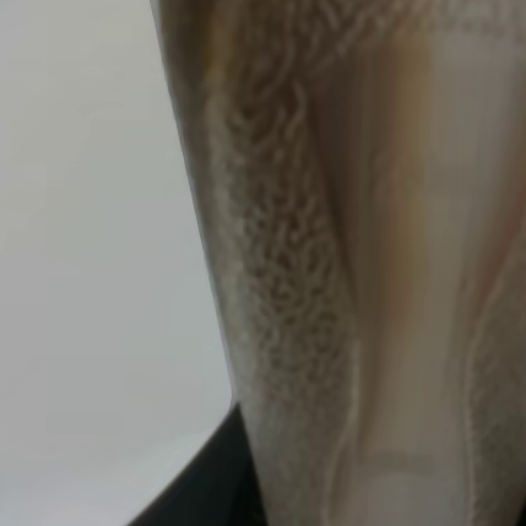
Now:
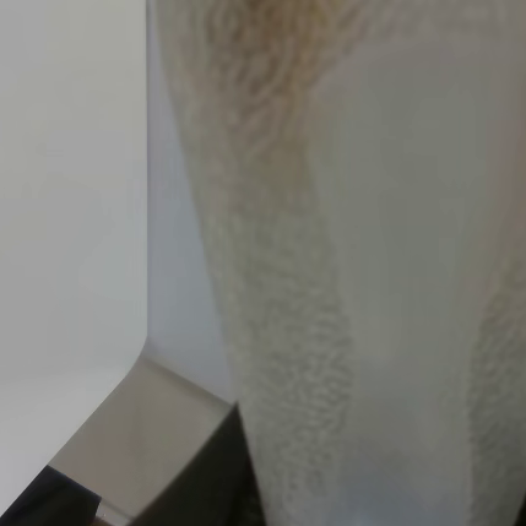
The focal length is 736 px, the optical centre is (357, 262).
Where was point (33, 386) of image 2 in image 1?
[121, 455]
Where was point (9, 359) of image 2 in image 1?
[92, 434]
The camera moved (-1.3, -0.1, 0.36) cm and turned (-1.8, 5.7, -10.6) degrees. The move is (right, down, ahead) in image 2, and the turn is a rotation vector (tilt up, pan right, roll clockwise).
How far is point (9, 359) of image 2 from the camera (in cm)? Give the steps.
Match in image 1: (92, 434)
Lens distortion: small
With the camera's turn undone = (92, 434) rotated by (1.8, -5.7, 10.6) degrees = (-18, 357)
Disparity in x = -18 - 9 = -27 px
Pixels from centre = -18 - 357 = -375 px
Depth = (focal length * move right - pixels from centre * move ahead) / disparity = (736 * (-1.3) - (-375) * 0.36) / (-27) = (-956.8 - (-135)) / (-27) = -821.8 / (-27) = 30.4 cm
